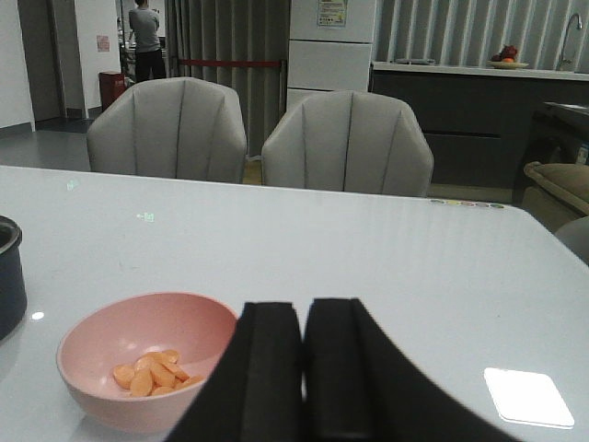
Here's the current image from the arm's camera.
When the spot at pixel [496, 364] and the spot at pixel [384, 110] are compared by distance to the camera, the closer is the spot at pixel [496, 364].
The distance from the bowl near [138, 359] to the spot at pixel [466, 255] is 48 centimeters.
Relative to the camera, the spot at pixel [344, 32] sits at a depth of 305 centimeters.
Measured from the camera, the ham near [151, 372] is 37 centimeters away.
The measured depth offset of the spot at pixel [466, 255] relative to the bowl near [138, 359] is 27 centimeters.
